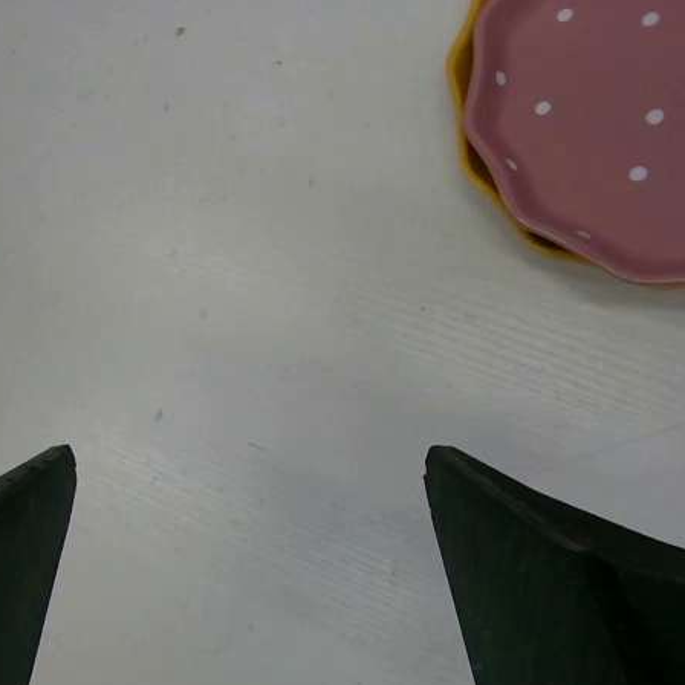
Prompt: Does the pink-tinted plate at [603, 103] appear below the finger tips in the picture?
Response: no

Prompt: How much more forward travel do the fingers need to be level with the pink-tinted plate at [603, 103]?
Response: roughly 17.1 cm

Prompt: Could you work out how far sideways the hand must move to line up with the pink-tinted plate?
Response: right by 15.2 cm

